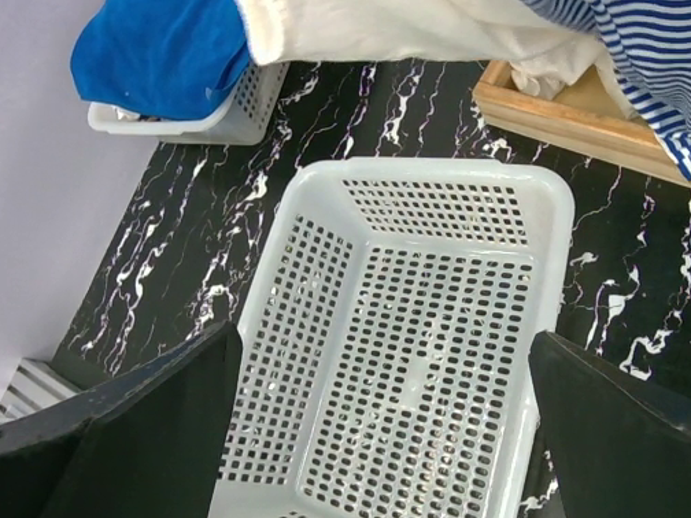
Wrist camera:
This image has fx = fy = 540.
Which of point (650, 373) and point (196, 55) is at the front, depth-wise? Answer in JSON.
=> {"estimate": "point (650, 373)"}
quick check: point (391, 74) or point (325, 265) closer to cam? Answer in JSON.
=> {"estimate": "point (325, 265)"}
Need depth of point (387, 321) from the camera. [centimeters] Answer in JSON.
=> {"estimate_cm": 52.6}
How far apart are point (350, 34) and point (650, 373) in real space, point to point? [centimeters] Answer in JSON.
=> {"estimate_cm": 33.4}
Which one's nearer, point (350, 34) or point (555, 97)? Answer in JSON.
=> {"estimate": "point (350, 34)"}
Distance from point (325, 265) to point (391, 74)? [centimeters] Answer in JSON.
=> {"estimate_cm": 26.1}
